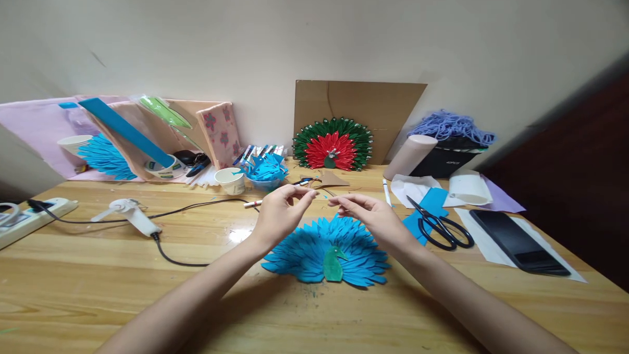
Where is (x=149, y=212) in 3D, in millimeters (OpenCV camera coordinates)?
(-385, 111, 341)

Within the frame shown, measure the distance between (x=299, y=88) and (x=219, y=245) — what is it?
504mm

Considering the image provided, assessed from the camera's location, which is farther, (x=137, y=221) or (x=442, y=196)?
(x=442, y=196)

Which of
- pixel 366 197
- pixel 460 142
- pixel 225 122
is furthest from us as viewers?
pixel 460 142

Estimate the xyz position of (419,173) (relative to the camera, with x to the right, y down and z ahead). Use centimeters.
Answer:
(30.1, -1.6, 52.5)

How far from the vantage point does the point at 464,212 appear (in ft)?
1.50

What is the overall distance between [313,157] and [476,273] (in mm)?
458

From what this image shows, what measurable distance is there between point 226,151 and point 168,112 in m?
0.18

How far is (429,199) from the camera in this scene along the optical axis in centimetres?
47.0

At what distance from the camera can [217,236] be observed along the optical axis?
0.32 m

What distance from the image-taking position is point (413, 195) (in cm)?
47.8

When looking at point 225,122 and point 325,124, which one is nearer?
point 225,122

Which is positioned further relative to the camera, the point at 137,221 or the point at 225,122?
the point at 225,122

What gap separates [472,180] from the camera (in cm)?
51.7

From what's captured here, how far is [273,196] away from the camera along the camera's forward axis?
22.0 centimetres

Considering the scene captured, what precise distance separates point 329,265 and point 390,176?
0.36 meters

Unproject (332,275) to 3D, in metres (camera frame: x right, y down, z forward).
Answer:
(0.027, 0.214, 0.285)

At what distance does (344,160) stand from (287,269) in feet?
1.30

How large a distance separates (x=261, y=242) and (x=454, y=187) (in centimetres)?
54.1

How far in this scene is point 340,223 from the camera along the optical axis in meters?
0.37

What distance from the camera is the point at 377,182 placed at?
20.14 inches

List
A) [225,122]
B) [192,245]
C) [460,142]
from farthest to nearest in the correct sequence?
[460,142] > [225,122] > [192,245]

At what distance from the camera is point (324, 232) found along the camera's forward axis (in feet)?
1.13
